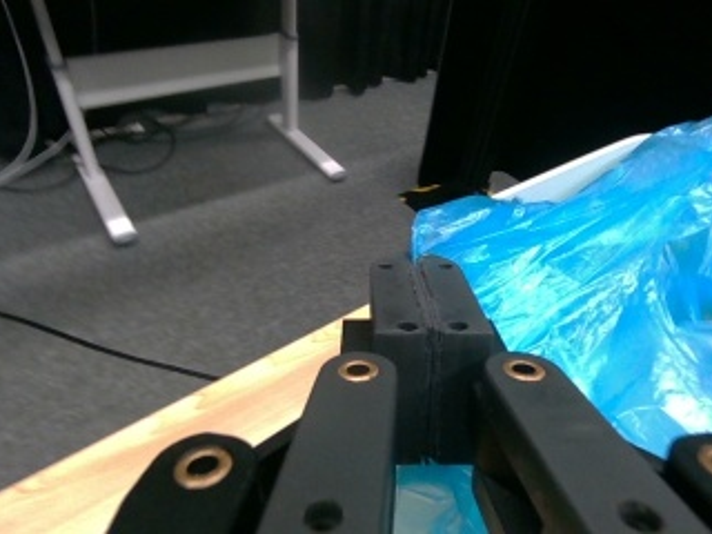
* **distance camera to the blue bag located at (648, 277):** 0.14 meters
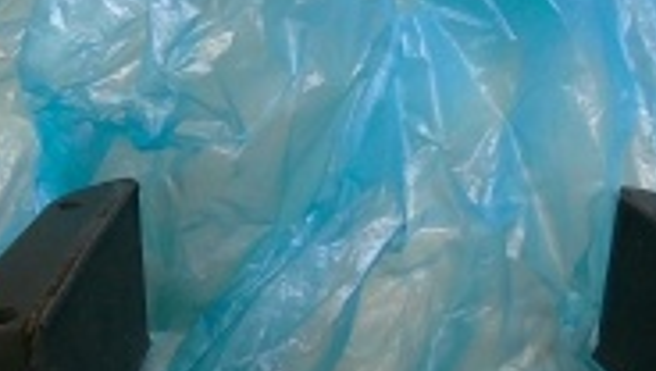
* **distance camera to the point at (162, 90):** 0.12 meters
